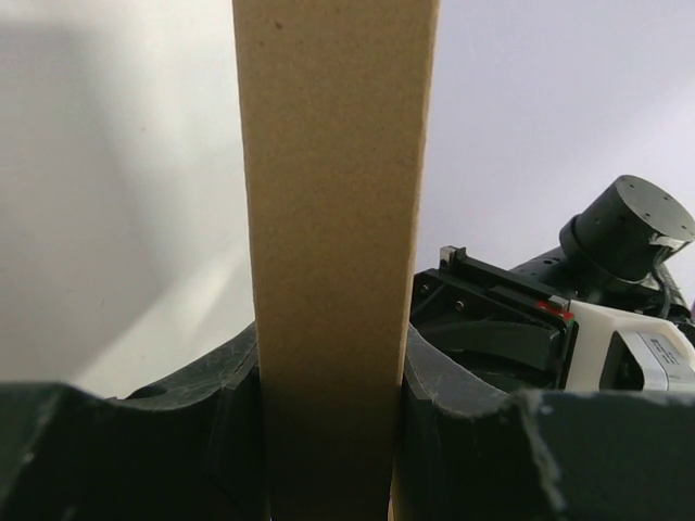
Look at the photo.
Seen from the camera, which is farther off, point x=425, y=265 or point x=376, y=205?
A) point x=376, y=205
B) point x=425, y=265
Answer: B
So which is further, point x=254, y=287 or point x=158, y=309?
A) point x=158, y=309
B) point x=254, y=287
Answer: A
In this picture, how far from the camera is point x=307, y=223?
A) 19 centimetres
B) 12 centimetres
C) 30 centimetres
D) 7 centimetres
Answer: D
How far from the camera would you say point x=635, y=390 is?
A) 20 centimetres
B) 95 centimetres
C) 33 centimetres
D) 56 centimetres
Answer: A
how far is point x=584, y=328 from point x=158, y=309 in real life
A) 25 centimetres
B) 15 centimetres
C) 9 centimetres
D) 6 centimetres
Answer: A
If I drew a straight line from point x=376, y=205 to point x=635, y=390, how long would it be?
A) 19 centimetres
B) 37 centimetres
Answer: A
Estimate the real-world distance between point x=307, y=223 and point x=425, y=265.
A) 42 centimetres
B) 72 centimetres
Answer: B
